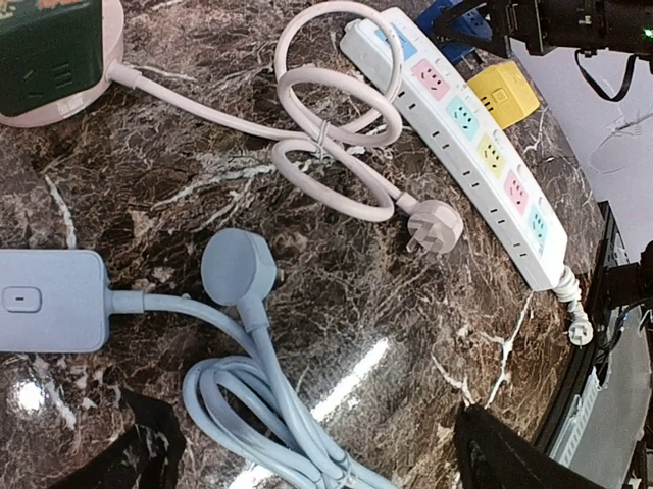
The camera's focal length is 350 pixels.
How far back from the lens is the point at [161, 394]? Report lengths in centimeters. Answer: 15.2 cm.
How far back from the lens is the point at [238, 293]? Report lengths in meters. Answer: 0.154 m.
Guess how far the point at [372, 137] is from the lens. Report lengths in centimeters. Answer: 18.9 cm.
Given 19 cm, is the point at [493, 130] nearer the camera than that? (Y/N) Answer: N.
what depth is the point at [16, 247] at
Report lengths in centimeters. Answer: 13.1 cm.
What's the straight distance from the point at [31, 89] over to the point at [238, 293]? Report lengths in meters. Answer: 0.134 m.
